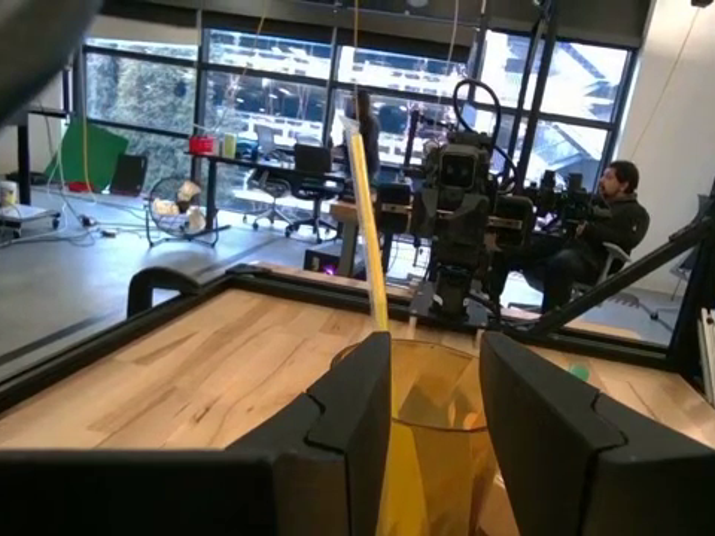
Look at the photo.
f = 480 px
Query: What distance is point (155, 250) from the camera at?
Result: Approximately 404.7 cm.
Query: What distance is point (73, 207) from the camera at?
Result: Approximately 467.3 cm.
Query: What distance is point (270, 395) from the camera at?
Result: Approximately 50.4 cm.
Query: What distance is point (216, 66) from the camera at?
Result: Approximately 477.8 cm.
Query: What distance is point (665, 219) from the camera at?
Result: Approximately 401.9 cm.
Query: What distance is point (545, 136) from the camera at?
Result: Approximately 450.6 cm.
